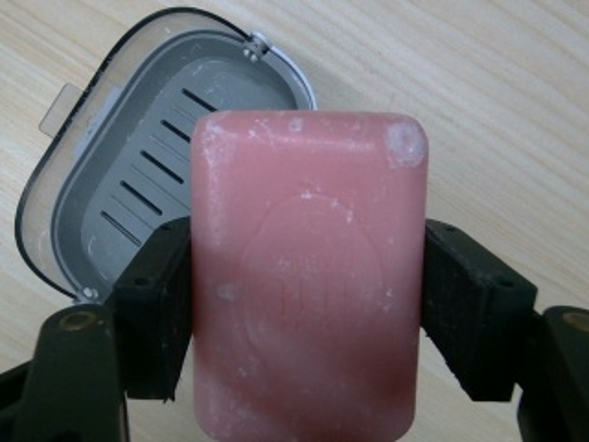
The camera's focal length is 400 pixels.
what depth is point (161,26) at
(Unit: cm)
approximately 19.8 cm
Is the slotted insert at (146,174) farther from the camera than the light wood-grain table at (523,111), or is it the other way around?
the light wood-grain table
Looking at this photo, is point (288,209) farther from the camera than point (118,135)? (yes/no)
no
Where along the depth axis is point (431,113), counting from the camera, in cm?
approximately 20.7 cm
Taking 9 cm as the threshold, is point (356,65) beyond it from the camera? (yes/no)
yes
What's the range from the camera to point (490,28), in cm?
approximately 20.5 cm
